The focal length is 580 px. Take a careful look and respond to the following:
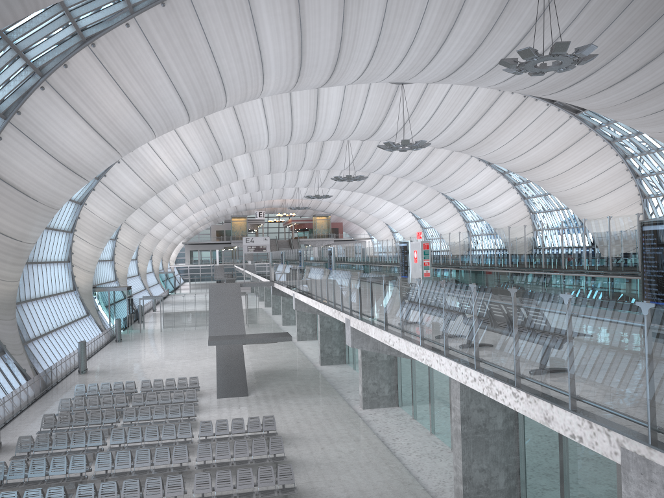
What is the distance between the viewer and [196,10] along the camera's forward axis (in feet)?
78.3

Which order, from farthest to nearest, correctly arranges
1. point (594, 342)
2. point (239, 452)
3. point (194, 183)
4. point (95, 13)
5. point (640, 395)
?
point (194, 183) > point (95, 13) > point (239, 452) > point (594, 342) > point (640, 395)

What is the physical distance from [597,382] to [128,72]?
969 inches

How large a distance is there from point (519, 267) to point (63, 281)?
3549cm

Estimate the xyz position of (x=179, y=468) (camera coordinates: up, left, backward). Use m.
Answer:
(-6.33, 4.40, -16.58)

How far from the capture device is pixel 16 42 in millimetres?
20161

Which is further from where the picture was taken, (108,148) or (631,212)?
(631,212)

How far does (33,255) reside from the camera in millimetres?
34970

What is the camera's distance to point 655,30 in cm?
2954

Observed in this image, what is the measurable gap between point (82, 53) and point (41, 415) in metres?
15.1

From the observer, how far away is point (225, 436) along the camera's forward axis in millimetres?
20753

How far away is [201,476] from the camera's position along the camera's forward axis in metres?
15.1

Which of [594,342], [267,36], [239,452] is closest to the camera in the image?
[594,342]

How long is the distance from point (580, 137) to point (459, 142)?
398 inches

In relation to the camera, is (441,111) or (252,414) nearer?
(252,414)

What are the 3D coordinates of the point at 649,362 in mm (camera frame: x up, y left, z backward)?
(-834, -2325, -4212)

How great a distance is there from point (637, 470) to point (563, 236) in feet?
40.1

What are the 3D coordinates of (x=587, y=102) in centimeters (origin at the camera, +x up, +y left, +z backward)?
(955, -1671, -3757)

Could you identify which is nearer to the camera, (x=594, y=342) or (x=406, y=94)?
(x=594, y=342)

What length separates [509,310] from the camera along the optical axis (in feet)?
20.4

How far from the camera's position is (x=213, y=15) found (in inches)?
961

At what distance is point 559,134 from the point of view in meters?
48.8

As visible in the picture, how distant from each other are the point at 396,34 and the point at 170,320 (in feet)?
109
